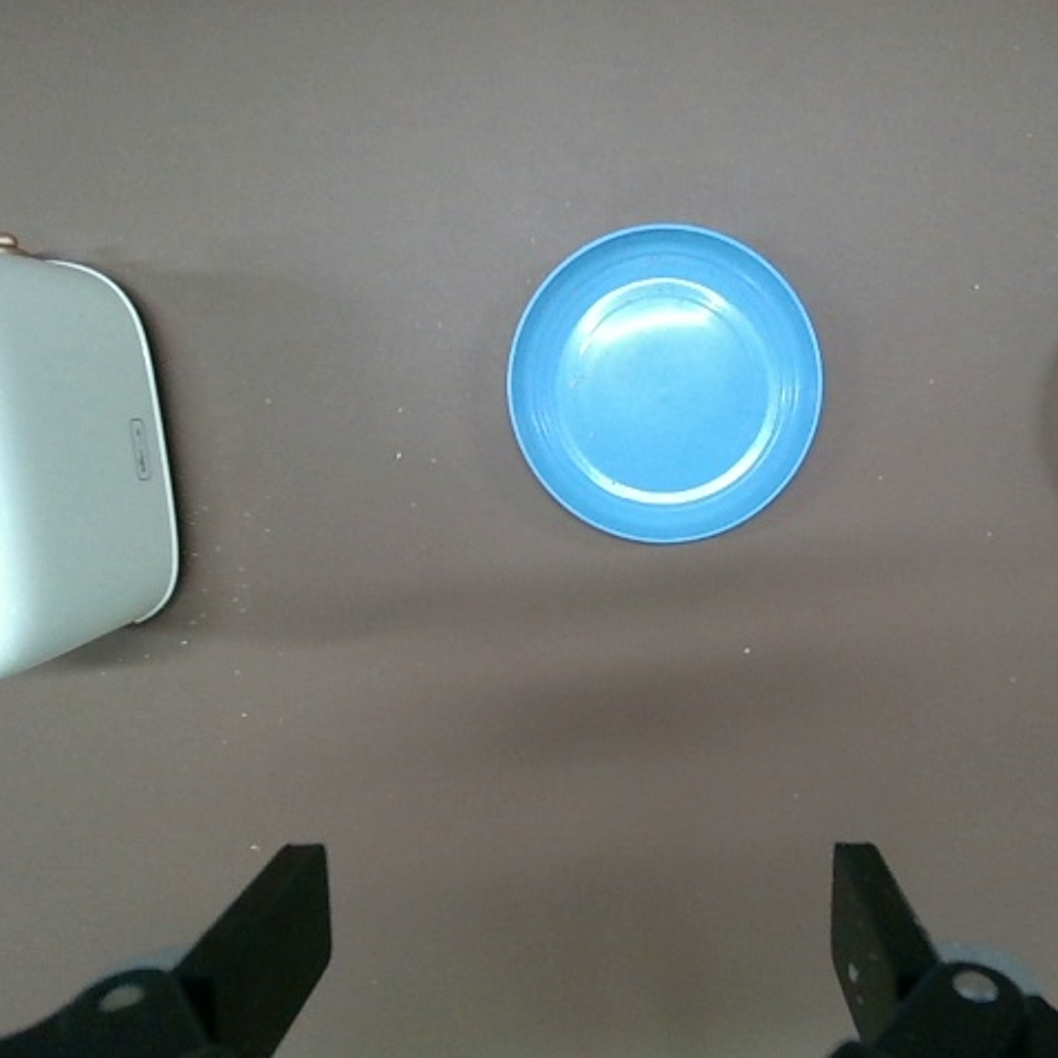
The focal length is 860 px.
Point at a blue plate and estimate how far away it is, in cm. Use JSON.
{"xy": [666, 358], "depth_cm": 55.3}
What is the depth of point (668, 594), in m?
0.589
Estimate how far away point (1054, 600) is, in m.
0.596
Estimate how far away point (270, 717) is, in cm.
59.7
